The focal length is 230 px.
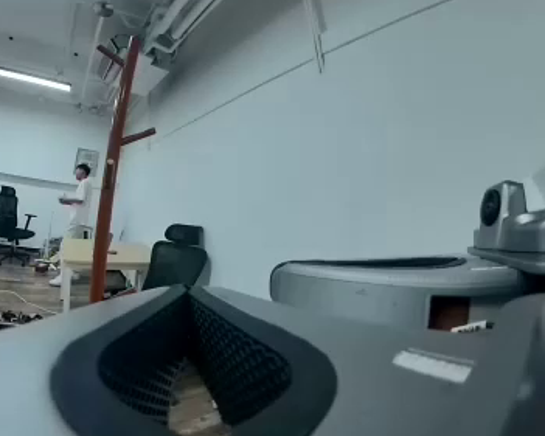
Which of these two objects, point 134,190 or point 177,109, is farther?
point 134,190

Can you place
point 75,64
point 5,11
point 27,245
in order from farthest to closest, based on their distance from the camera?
1. point 27,245
2. point 75,64
3. point 5,11

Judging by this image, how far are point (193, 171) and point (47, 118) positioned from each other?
381.6 cm

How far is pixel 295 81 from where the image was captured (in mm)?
1310

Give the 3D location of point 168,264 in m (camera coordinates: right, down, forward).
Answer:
(-0.777, 0.387, 1.699)

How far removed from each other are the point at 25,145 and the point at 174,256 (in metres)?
4.11

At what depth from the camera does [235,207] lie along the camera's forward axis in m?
1.63

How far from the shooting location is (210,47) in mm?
1955

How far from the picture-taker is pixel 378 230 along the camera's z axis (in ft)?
3.40

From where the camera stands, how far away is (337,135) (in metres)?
1.15

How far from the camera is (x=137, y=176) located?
313.0cm

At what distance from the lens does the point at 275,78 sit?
4.637ft

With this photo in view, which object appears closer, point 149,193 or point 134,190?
point 149,193

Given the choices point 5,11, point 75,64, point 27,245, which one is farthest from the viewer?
point 27,245

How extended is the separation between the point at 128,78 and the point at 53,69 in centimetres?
398.3

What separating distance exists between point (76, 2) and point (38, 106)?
284.7cm

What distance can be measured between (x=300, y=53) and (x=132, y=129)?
3.70 meters

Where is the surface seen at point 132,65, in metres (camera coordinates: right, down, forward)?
(-0.327, -0.380, 0.428)

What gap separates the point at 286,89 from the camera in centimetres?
135.3

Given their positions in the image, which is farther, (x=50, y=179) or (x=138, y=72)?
(x=50, y=179)

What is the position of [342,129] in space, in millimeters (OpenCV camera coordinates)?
(358, -416, 1136)

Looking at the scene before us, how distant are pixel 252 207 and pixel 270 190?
0.590ft

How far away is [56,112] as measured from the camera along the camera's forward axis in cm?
290.3
